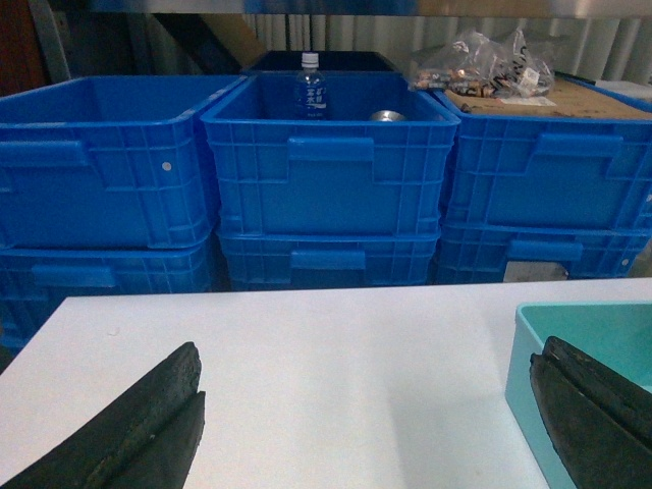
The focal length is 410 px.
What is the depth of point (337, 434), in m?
0.368
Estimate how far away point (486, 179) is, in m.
0.576
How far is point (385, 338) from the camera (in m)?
0.476
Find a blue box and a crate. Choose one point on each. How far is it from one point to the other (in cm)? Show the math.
Blue box: pixel (531, 172), depth ≈ 56.7 cm
Crate: pixel (342, 175), depth ≈ 52.4 cm
Gap in the image plane ≈ 26.0 cm
Depth gap = 56.7 − 52.4 = 4.3 cm
Distance = √(gap in the image plane² + depth gap²) = √(26.0² + 4.3²) = 26.4 cm
